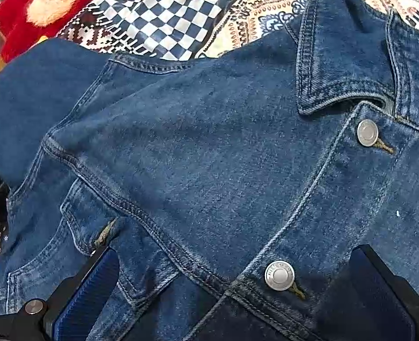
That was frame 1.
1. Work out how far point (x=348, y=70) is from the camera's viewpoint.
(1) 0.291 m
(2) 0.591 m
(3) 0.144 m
3
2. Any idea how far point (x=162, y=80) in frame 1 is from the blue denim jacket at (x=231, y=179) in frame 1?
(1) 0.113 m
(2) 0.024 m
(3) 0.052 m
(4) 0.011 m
1
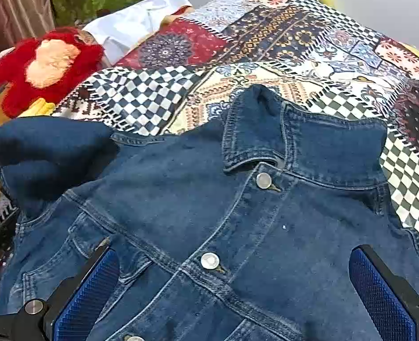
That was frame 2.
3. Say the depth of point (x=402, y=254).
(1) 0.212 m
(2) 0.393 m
1
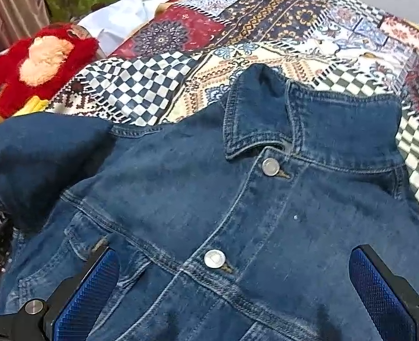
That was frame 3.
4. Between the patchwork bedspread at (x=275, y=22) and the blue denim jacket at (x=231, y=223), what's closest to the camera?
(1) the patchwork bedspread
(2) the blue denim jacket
2
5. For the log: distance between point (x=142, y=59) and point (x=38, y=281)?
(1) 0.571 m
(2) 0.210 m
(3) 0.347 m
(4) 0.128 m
3
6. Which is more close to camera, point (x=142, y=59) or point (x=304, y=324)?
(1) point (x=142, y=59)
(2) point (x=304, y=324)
2
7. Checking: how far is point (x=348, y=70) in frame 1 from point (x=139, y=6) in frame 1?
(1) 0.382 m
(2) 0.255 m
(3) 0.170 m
2
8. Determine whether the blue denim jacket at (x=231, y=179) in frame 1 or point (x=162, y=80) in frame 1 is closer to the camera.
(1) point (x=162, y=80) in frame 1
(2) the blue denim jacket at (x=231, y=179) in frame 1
2
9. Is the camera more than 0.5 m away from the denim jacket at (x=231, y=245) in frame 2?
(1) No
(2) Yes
1
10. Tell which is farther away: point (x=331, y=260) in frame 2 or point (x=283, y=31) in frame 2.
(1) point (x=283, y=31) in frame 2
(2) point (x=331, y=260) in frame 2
1
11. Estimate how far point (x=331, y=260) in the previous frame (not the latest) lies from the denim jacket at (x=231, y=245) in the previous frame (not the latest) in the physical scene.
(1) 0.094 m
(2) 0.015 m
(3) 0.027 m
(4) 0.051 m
1
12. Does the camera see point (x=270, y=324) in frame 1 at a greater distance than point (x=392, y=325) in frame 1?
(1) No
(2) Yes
2
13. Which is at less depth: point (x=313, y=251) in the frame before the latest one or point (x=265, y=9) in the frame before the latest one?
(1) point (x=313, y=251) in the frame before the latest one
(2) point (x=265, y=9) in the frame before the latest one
1
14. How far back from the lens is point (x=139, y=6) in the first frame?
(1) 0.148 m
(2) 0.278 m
2
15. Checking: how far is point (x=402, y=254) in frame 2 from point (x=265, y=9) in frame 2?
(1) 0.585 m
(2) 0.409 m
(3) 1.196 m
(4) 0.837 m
1
